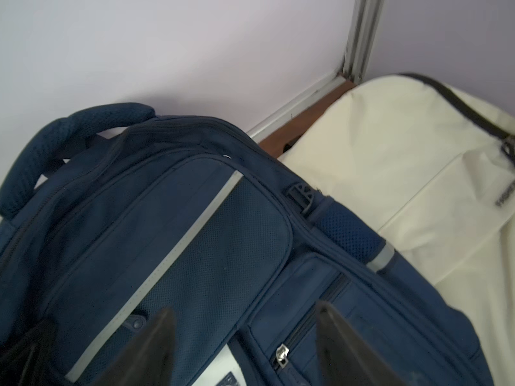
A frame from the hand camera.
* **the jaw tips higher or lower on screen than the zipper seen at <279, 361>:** higher
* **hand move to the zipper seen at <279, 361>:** right 4.9 centimetres, down 13.7 centimetres and forward 5.5 centimetres
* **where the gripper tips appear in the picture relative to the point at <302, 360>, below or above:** above
